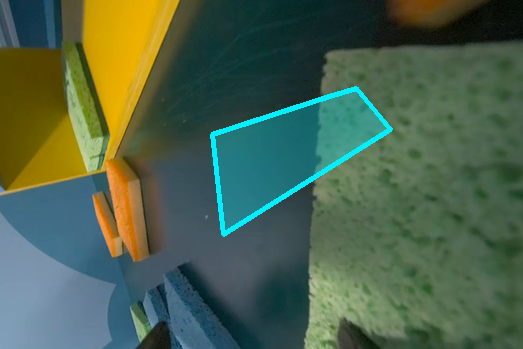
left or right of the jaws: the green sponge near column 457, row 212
Right.
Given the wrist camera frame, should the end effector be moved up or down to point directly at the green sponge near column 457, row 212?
Up.
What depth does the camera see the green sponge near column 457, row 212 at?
6.0 cm.
